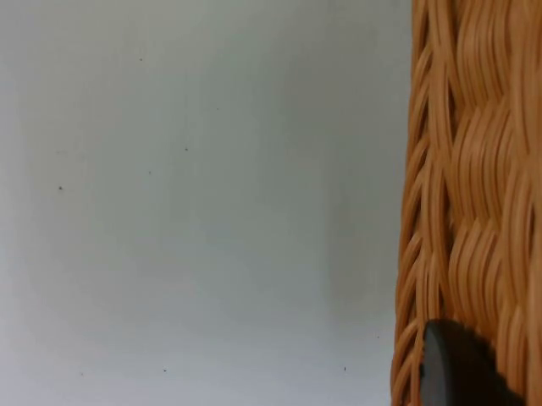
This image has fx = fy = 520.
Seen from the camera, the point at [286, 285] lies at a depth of eleven inches.
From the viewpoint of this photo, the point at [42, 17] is nine inches away.
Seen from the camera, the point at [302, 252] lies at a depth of eleven inches.
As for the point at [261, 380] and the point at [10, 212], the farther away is the point at [261, 380].
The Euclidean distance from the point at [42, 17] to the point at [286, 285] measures seven inches.
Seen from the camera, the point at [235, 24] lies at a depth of ten inches.
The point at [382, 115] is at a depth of twelve inches.
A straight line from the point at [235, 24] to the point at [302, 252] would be five inches long.
